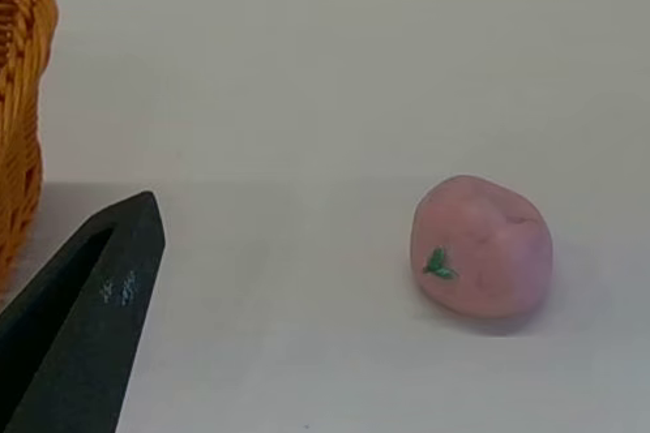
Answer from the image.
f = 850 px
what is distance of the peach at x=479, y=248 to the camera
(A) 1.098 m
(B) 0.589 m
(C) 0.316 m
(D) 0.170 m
C
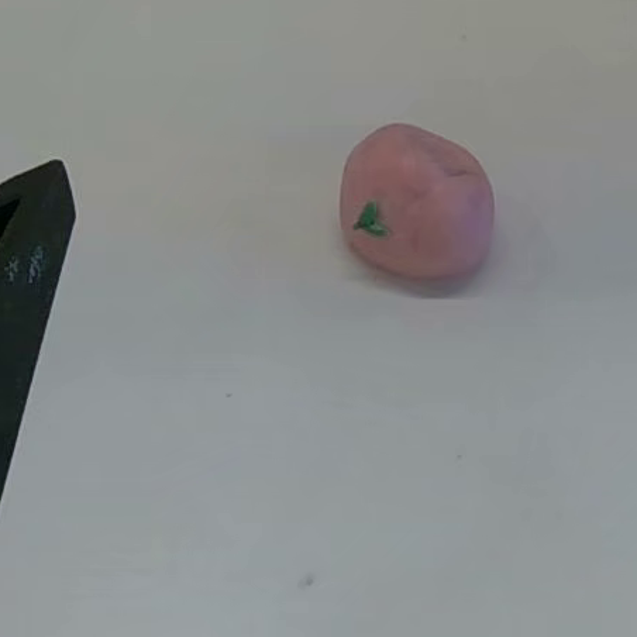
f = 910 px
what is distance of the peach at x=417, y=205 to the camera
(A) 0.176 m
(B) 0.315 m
B
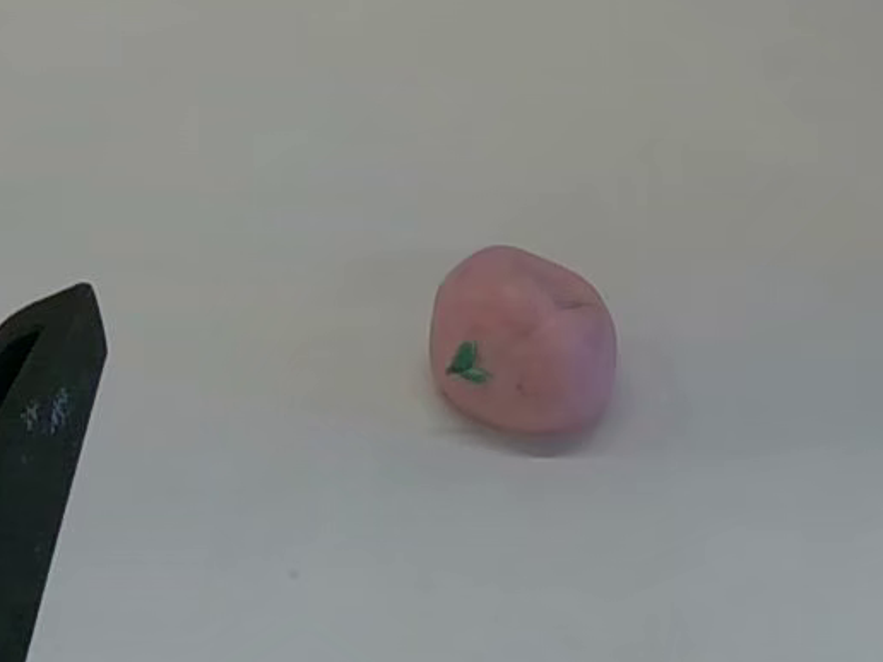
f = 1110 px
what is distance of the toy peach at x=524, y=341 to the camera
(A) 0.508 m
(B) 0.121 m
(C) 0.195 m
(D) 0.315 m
D
